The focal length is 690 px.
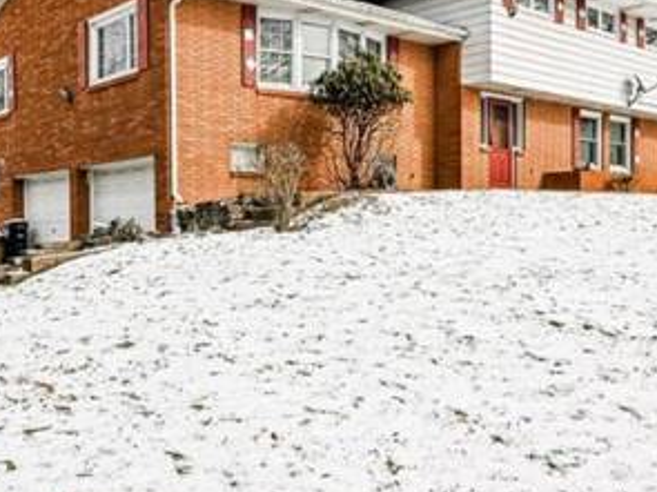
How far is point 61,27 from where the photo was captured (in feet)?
41.8

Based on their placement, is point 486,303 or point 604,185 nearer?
point 486,303

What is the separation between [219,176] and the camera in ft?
36.2

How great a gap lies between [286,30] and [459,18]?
4.19 meters

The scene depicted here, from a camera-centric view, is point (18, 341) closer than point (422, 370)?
No

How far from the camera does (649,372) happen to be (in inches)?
174

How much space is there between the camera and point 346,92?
39.4 feet

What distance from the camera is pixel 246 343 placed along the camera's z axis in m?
4.88

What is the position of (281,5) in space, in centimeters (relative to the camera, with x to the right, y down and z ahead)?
(-91, -411, 1177)

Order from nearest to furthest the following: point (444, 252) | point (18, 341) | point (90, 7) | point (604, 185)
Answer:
point (18, 341), point (444, 252), point (90, 7), point (604, 185)

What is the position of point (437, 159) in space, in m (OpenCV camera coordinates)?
(2.06, -1.79, 14.64)

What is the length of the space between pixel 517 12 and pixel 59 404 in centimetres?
1337

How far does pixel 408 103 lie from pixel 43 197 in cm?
764

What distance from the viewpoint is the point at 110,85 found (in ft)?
37.9

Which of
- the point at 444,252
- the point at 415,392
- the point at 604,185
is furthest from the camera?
the point at 604,185

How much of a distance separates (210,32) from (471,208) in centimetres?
490

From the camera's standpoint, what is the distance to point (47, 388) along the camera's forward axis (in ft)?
13.7

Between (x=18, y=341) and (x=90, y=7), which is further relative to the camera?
(x=90, y=7)

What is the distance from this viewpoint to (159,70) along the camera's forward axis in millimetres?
10580

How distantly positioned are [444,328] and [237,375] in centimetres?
164

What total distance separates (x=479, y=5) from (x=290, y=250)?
8608mm

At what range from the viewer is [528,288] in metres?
6.17

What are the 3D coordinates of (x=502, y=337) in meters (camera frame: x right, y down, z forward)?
(1.13, 0.63, 4.99)
